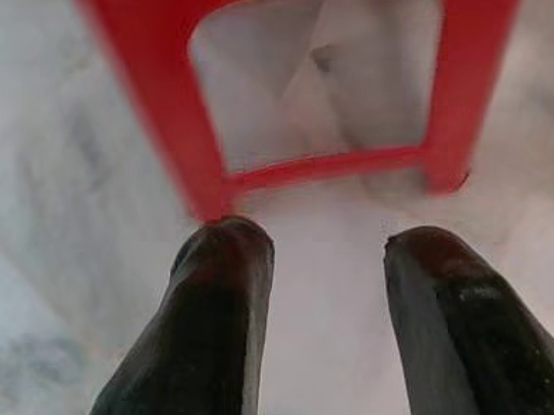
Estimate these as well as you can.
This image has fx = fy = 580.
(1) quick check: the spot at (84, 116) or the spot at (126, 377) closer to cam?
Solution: the spot at (126, 377)
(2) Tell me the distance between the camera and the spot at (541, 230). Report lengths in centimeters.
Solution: 65.5 cm
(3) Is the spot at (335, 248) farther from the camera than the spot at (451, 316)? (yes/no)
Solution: yes
